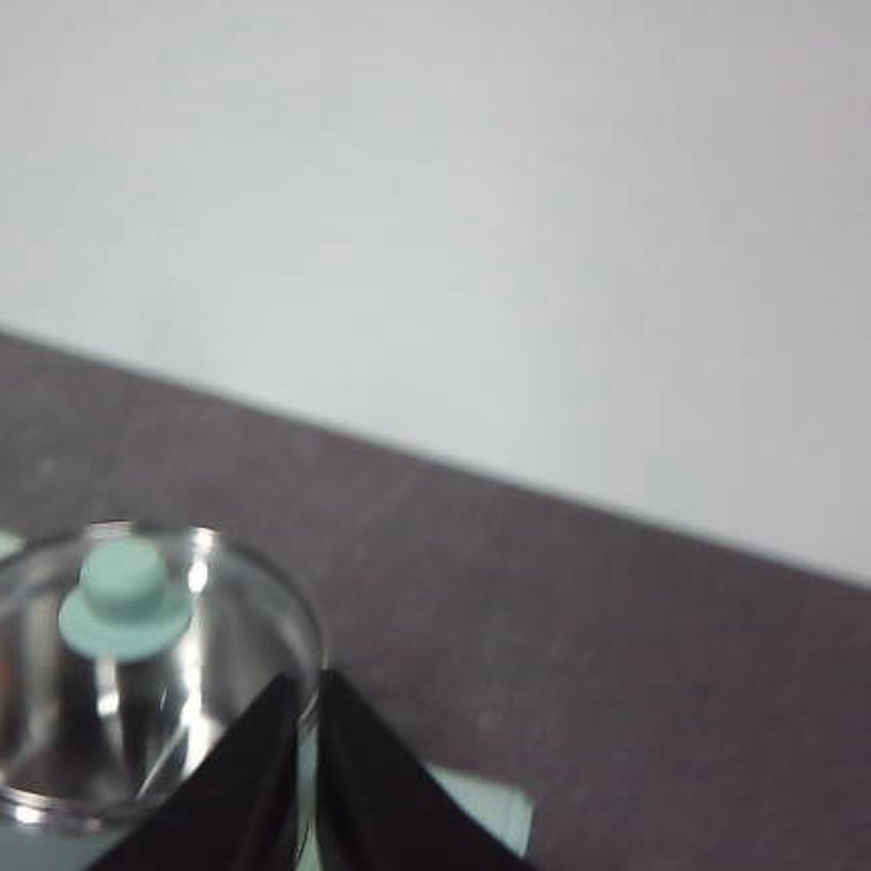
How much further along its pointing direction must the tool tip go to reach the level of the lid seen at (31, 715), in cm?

21.6 centimetres

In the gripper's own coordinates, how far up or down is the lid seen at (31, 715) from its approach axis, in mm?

down by 155 millimetres

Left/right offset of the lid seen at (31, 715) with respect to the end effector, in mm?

left by 113 millimetres

